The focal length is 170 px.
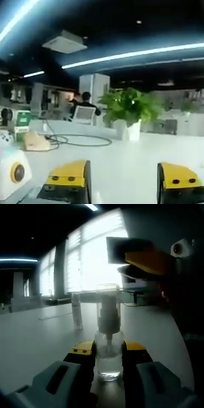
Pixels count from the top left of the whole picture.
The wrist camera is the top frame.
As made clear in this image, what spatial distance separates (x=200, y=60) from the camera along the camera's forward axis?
3918mm

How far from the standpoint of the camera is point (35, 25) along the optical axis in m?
3.141

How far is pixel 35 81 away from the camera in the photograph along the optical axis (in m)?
5.384

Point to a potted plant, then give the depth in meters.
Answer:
(127, 106), 0.896 meters

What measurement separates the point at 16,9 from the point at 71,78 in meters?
3.366

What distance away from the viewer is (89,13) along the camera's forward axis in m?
2.728

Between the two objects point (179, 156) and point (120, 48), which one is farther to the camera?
point (120, 48)

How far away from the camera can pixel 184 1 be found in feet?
6.779

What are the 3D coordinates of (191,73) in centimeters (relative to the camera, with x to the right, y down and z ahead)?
(271.4, -85.0, 446.7)

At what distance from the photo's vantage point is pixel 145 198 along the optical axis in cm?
31.5

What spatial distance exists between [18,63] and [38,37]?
1999mm

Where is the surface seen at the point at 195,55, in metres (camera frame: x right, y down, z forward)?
(2.414, -1.198, 3.694)

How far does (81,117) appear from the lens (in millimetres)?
3366

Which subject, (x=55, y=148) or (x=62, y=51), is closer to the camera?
(x=55, y=148)

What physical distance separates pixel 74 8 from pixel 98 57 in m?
1.923

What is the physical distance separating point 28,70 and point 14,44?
1636 millimetres

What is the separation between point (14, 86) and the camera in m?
5.203

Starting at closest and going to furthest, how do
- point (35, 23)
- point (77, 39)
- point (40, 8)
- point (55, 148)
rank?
point (55, 148), point (40, 8), point (35, 23), point (77, 39)
